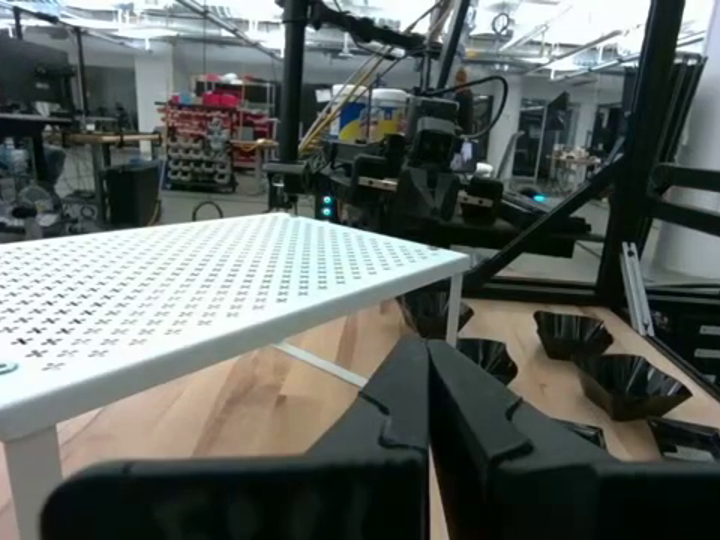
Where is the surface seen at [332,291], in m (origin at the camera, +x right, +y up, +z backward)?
(-0.016, -0.013, -0.295)

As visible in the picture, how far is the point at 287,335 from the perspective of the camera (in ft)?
0.849

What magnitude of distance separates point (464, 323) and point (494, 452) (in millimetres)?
614

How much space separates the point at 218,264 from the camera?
33.0cm

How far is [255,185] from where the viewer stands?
431.2cm

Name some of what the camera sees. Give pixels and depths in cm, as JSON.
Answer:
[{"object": "white perforated rack", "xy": [159, 293], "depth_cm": 27.0}]

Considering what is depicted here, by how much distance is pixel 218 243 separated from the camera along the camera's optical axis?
38.6 cm

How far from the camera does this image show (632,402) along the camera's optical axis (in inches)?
17.53

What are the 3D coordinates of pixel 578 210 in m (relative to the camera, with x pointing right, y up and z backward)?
(0.384, 0.104, -0.834)

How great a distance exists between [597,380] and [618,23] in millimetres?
4332

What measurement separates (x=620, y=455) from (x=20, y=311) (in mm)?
439

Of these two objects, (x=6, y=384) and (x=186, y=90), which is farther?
(x=186, y=90)

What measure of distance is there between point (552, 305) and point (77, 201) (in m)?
3.197

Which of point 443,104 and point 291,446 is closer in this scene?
point 291,446

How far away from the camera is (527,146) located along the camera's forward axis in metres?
4.003

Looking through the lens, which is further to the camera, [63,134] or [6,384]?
[63,134]

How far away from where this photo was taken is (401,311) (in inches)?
26.52

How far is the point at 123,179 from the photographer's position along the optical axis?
3.261 metres
